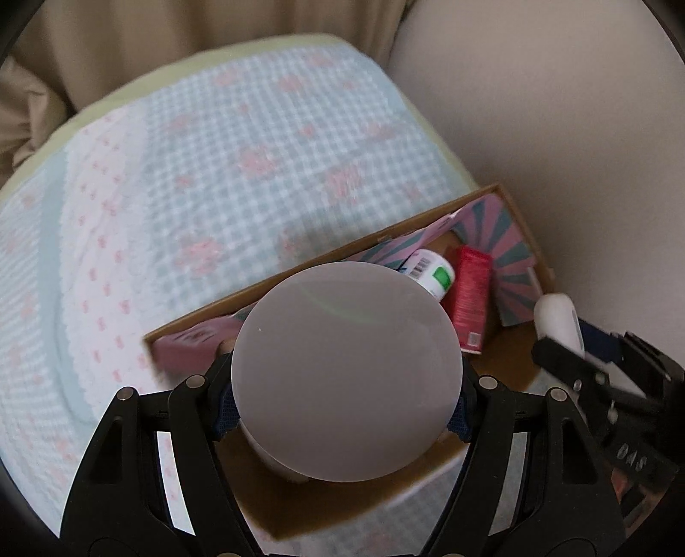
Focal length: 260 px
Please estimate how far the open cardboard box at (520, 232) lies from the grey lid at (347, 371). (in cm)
About 21.1 cm.
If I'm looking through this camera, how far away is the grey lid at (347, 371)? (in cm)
About 7.5 cm.
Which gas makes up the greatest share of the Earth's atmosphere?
Nitrogen
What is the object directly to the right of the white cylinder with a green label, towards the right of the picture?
A small red box
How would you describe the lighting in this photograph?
The lighting is soft and rather dim, without harsh shadows.
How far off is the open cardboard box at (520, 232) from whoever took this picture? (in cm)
About 19.8 cm.
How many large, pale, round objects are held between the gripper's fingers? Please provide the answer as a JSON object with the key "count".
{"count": 1}
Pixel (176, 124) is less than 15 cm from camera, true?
No.
